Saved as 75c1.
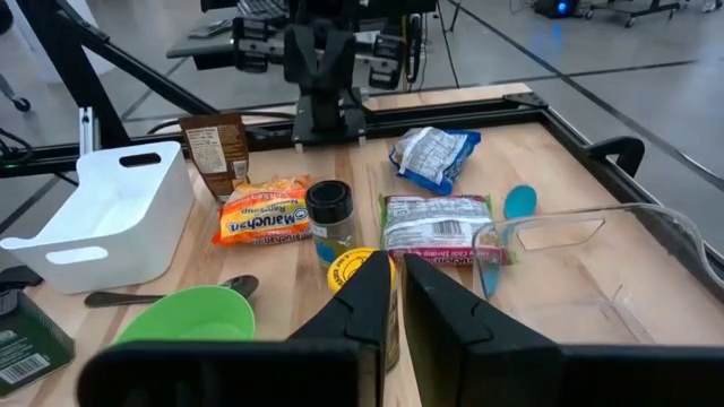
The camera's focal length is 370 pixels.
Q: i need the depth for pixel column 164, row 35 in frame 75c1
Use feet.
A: around 11.4 ft
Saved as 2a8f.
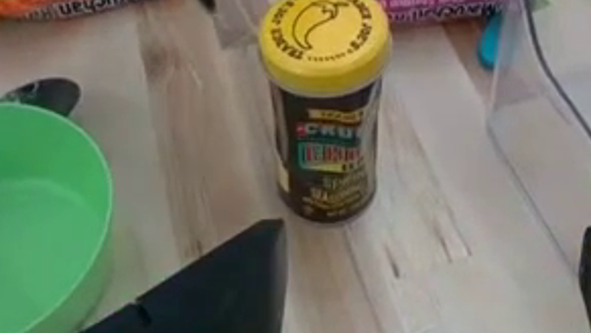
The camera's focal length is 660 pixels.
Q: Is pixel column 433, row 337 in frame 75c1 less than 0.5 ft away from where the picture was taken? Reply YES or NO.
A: YES
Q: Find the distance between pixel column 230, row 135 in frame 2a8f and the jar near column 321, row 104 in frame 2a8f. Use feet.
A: around 0.4 ft
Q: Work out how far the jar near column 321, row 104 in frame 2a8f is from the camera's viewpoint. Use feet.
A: around 0.8 ft
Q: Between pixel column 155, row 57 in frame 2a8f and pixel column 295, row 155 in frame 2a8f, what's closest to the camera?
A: pixel column 295, row 155 in frame 2a8f
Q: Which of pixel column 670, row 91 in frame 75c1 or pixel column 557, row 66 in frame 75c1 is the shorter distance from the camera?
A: pixel column 670, row 91 in frame 75c1
